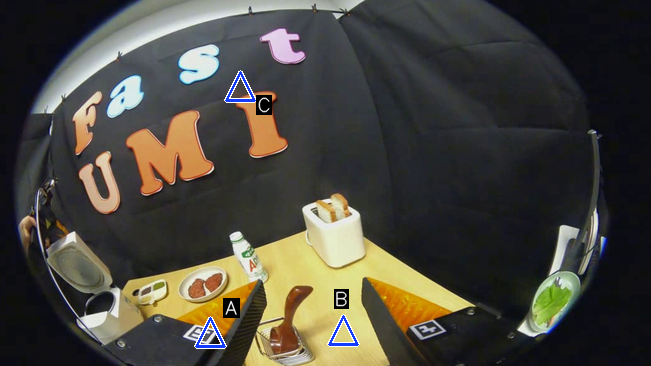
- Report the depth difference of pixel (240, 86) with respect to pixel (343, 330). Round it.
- 38 centimeters
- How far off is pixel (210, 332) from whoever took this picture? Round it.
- 5 centimeters
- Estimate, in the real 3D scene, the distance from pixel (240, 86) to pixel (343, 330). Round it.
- 95 centimeters
